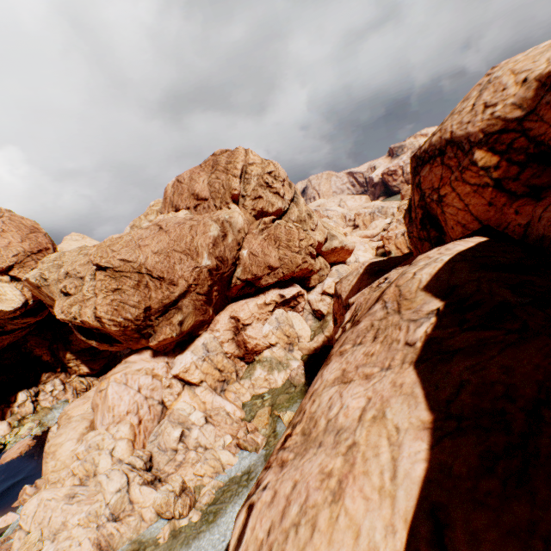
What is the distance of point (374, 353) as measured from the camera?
26.5 feet

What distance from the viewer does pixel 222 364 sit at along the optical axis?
37.0 m

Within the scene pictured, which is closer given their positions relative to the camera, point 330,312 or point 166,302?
point 166,302

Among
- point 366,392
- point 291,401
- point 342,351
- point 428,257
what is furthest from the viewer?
point 291,401

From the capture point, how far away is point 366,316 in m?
10.1

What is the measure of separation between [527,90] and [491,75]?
3.44 m

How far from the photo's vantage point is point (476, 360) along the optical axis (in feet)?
18.5

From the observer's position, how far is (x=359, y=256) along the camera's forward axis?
56031mm

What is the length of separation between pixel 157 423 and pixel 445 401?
112ft

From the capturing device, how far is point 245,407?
35281 mm

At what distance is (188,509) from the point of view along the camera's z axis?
853 inches

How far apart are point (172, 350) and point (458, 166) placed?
36.1 metres

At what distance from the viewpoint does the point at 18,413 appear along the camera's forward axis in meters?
49.6

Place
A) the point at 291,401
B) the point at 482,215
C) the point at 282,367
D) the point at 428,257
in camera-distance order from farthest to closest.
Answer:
the point at 282,367, the point at 291,401, the point at 482,215, the point at 428,257

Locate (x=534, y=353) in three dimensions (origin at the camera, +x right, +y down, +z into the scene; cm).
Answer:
(468, 141, 498)

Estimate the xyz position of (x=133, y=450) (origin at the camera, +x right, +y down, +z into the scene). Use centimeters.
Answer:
(-1356, 1677, 2638)

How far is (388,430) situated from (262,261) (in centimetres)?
3605

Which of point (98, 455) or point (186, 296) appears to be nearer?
point (98, 455)

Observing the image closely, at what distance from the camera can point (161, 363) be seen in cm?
3422

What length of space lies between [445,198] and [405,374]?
383 inches

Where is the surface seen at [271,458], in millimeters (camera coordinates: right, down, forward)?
(-107, 5066, 7629)

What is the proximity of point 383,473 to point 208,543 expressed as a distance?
21.5 metres

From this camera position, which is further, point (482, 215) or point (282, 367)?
point (282, 367)
